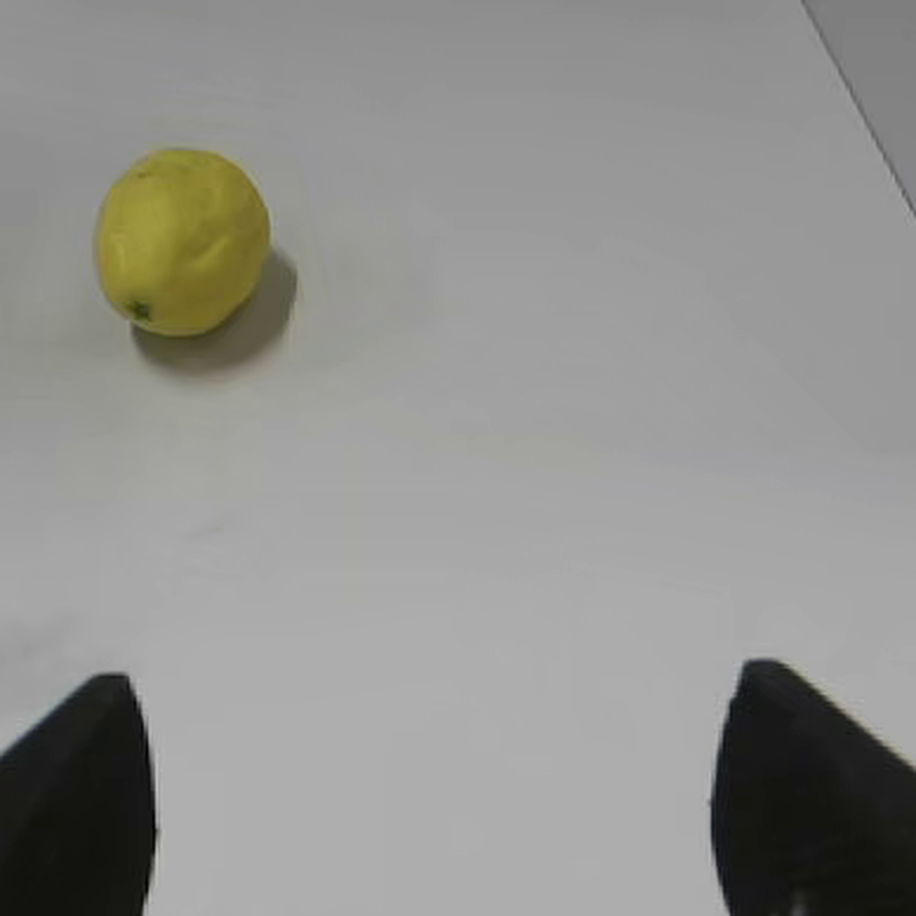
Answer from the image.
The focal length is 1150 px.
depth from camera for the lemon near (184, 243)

roughly 39.1 cm

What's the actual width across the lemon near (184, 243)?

roughly 6.2 cm

